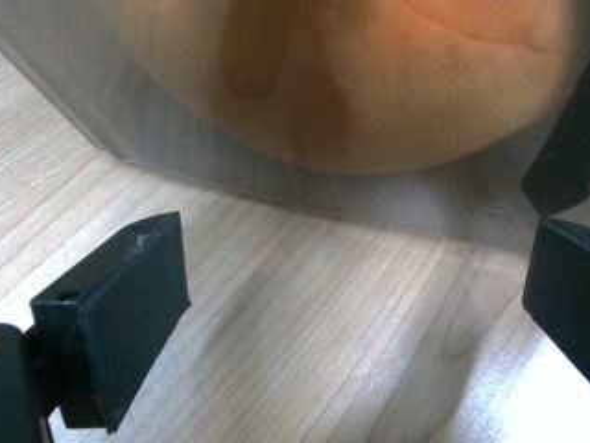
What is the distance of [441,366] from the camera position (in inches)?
4.29

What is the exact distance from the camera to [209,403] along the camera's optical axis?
0.349ft

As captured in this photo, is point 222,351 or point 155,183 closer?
point 222,351

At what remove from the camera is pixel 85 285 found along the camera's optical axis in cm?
6.8

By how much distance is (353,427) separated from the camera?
0.103 meters

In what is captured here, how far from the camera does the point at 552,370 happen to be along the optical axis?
0.354ft

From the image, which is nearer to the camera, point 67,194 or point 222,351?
point 222,351

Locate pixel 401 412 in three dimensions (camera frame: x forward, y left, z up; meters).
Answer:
(0.104, -0.028, -0.051)

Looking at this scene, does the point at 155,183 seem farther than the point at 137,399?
Yes

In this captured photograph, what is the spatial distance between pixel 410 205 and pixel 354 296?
0.032 meters

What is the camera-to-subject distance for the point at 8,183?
5.35 inches

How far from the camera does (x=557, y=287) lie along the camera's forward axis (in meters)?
0.081

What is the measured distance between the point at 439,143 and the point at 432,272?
0.055m

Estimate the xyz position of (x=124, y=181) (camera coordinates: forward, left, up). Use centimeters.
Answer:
(13.6, 5.6, 1.3)

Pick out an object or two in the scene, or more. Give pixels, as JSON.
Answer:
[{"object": "clear wall", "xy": [196, 139]}]

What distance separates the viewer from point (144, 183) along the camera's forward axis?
0.135m

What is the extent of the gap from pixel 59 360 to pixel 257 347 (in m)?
0.055
